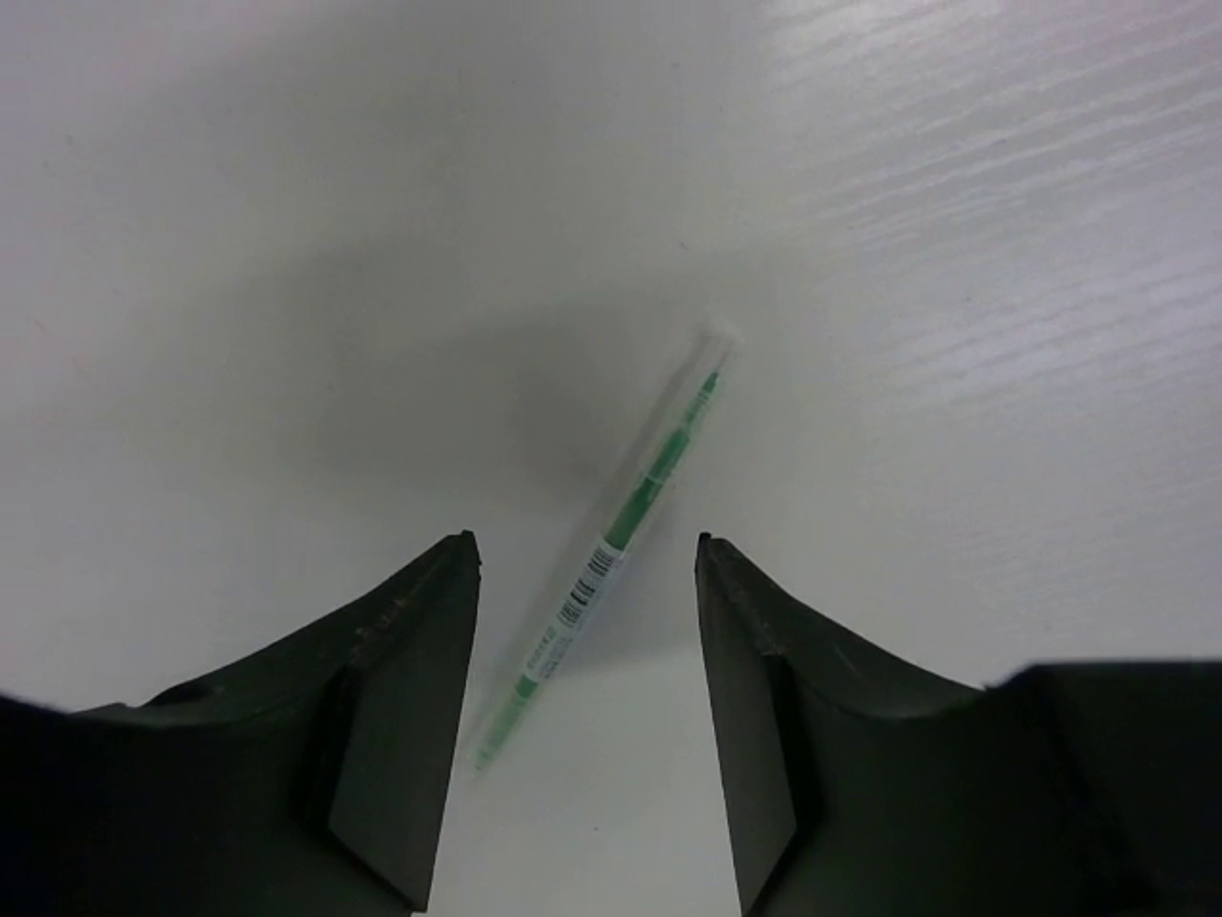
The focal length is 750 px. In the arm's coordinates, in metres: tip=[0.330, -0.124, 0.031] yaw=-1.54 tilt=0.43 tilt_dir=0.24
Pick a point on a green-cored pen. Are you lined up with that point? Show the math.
Green-cored pen: at (707, 367)
Going straight down, the gripper lands at: (598, 496)
Gap right in the image ≈ 0.023 m
Gap up in the image ≈ 0.032 m
Image right, in the arm's axes = (cos(yaw), sin(yaw)) = (cos(-1.54), sin(-1.54)) = (0.031, -1.000)
Image up, in the arm's axes = (-sin(yaw), cos(yaw)) = (1.000, 0.031)
Move = gap right × image right + gap up × image up = 0.023 × (0.031, -1.000) + 0.032 × (1.000, 0.031) = (0.033, -0.022) m
New position = tip + move = (0.330, -0.124) + (0.033, -0.022) = (0.363, -0.146) m
Length of the move = √(0.033² + (-0.022)²) = 0.040 m
Lined up (within 0.02 m)? 0.040 ≥ 0.02, so no
